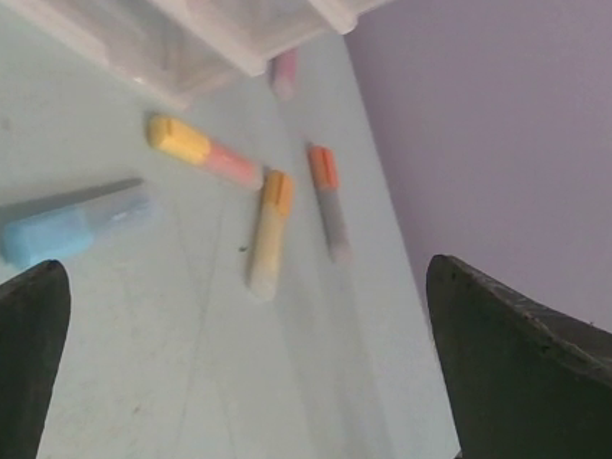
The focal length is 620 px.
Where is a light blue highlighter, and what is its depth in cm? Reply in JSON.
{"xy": [56, 232], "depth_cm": 29.4}
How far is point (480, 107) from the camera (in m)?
0.771
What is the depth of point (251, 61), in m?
0.374
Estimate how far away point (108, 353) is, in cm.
31.9
